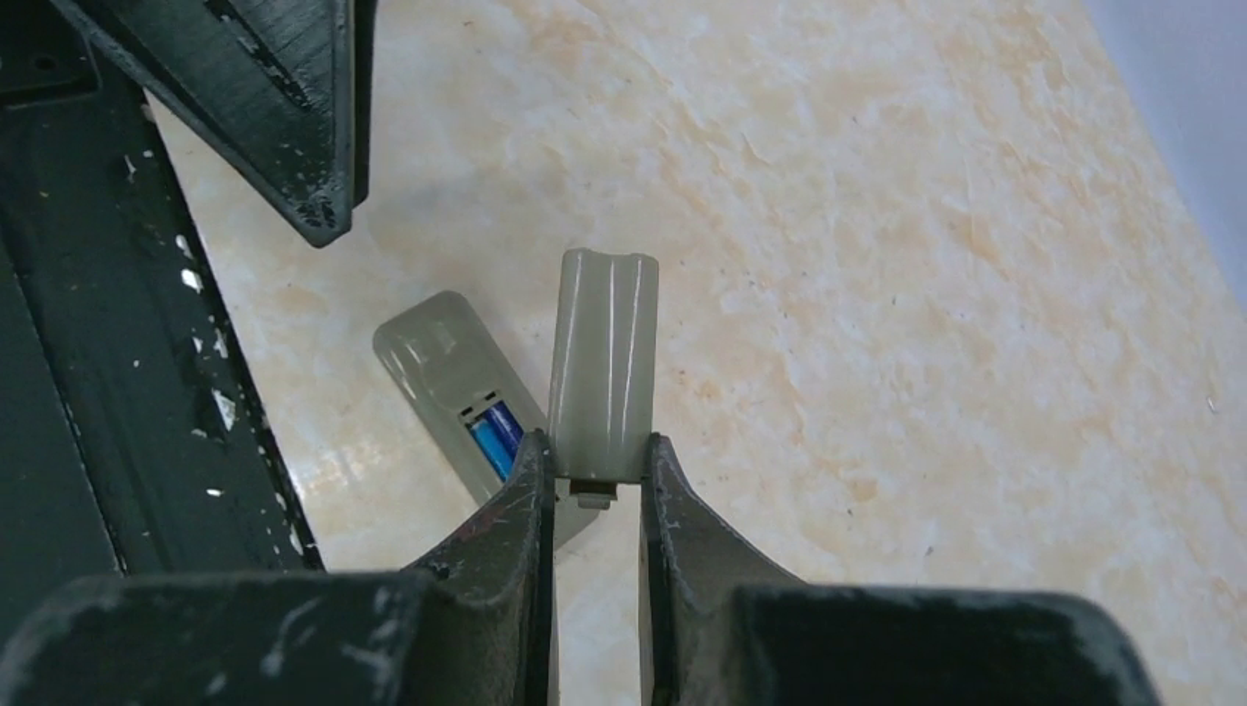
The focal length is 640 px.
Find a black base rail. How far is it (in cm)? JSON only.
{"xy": [88, 366], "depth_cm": 26.4}
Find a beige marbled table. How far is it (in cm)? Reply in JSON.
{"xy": [883, 293], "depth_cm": 41.1}
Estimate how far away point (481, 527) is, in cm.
8.9
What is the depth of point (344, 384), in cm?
29.7
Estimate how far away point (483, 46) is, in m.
0.357
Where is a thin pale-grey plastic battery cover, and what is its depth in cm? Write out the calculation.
Position in the image: (603, 366)
Endpoints: (552, 374), (653, 384)
Apparent size = sqrt((653 - 552)^2 + (384 - 374)^2) = 101 px
Real size ≈ 2.3 cm
Depth = focal length * real size / apparent size = 640 * 2.3 / 101 = 14.6 cm
